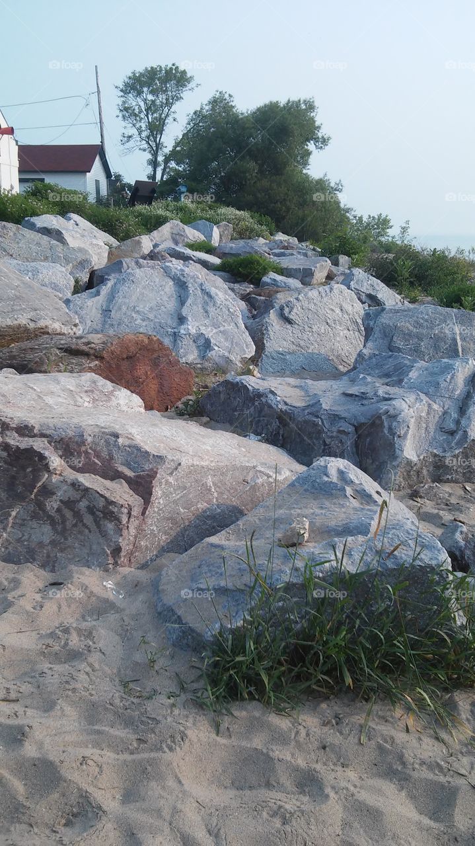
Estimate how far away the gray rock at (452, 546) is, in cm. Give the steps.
Opposite edges: (453, 521), (454, 570)
Real size ≈ 22.5 cm
Size in the image = √((454 - 453)² + (570 - 521)²) = 49 px
Focal length ≈ 650 px
Distance = focal length · real size / size in the image = 650 · 22.5 / 49 = 298.5 cm
